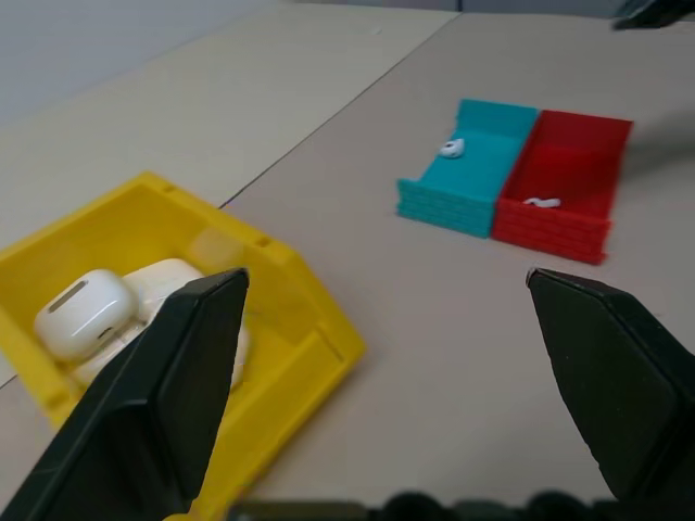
Q1. Is point column 411, row 76 at less than 110 cm from the camera?
A1. yes

Q2. Q: distance between point column 608, row 292 and point column 411, row 76? Measure in centimetres.
A2. The real-world distance between point column 608, row 292 and point column 411, row 76 is approximately 47.9 cm.

Q3. At what distance from the camera does point column 408, row 153 appear? Measure in centimetres.
A3. The range from the camera to point column 408, row 153 is 37.6 cm.

Q4. Report the depth value at point column 642, row 380. Measure in centimetres.
A4. From the viewpoint of this photo, point column 642, row 380 is 6.5 cm away.

